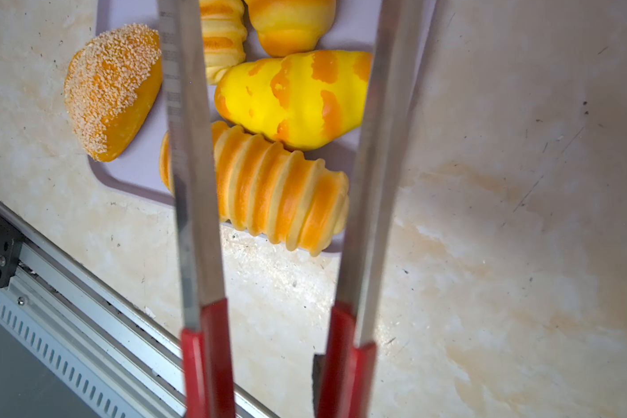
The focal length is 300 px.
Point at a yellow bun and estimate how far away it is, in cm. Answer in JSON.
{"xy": [113, 79], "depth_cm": 21.9}
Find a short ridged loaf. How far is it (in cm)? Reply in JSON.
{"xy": [282, 198], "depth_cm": 18.3}
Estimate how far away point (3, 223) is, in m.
0.339
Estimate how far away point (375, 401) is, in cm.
22.9
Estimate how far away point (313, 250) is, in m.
0.193
